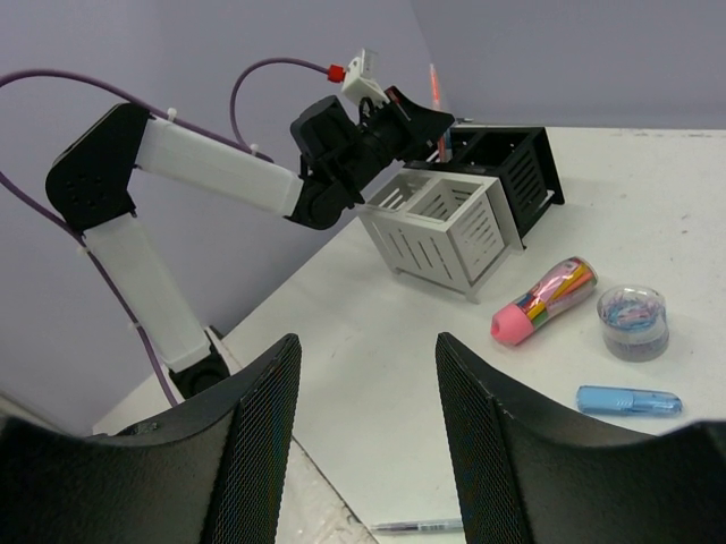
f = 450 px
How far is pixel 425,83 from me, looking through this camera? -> approximately 101.0 centimetres
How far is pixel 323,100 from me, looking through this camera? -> approximately 54.3 centimetres
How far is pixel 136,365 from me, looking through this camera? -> approximately 81.3 centimetres
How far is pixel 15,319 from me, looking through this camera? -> approximately 68.9 centimetres
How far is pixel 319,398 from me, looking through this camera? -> approximately 61.0 centimetres
